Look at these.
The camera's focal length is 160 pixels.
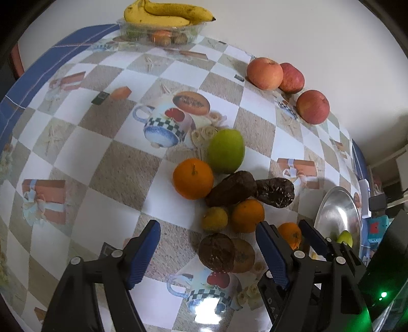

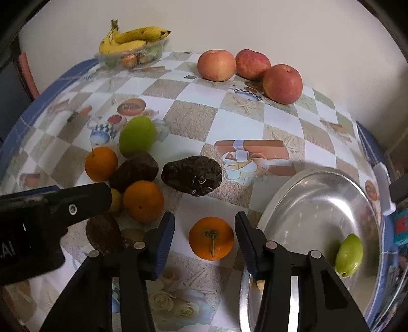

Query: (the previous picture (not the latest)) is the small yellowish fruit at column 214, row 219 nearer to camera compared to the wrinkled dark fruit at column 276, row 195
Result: yes
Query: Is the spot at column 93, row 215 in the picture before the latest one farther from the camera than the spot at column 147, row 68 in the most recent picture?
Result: no
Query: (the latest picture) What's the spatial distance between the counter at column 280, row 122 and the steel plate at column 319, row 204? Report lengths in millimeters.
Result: 128
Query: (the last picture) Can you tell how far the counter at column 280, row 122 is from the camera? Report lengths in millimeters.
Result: 204
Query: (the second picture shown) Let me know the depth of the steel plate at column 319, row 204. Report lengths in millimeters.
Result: 152
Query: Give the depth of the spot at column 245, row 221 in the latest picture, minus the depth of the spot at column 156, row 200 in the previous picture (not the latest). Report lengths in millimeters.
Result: -52
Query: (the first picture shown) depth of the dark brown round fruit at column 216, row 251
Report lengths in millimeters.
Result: 125
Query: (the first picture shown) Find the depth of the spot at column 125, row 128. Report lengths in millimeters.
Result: 163
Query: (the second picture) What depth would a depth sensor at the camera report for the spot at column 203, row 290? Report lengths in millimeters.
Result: 111
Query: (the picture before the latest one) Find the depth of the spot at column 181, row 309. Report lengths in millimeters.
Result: 121
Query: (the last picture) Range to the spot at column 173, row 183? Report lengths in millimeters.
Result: 142
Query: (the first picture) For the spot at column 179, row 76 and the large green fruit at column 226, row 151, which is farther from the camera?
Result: spot at column 179, row 76
